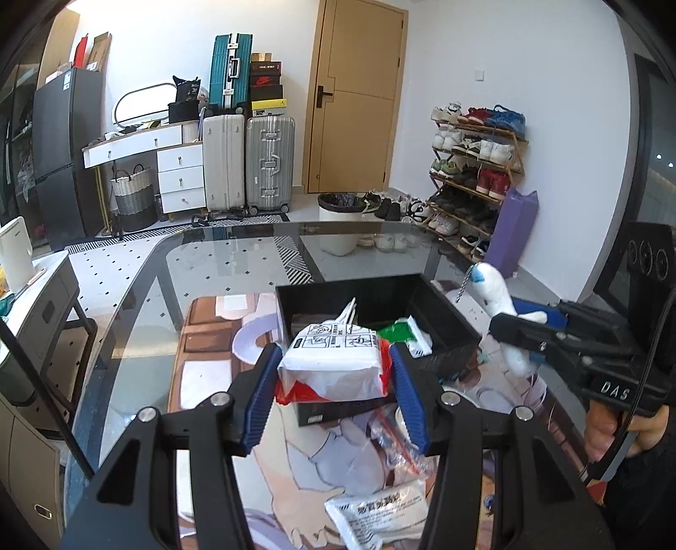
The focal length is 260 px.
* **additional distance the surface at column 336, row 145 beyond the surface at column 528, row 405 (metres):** 2.01
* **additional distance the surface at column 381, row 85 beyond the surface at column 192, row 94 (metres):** 0.76
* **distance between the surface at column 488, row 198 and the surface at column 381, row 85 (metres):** 1.64
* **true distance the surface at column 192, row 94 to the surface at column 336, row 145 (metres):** 1.41
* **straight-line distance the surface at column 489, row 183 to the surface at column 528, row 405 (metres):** 1.47
